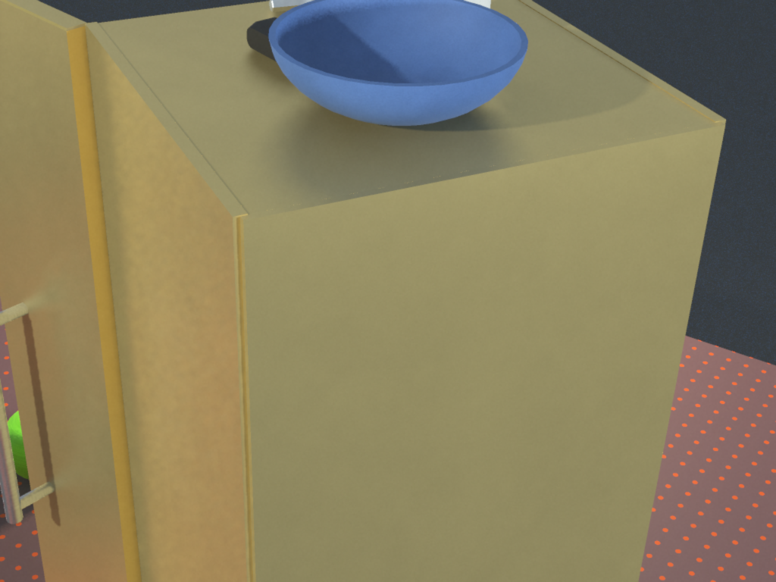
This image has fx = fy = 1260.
depth to point x=264, y=328	50.3 cm
real distance point x=383, y=239 to the bowl at pixel x=398, y=57	12.8 cm
more distant: point x=114, y=51 or point x=256, y=249	point x=114, y=51
the bowl at pixel x=398, y=57 depth estimate	59.7 cm
sensor-to-point x=77, y=563 distance	88.7 cm
point x=77, y=563 to point x=33, y=561 dist	22.9 cm
measured depth of point x=383, y=239	50.7 cm
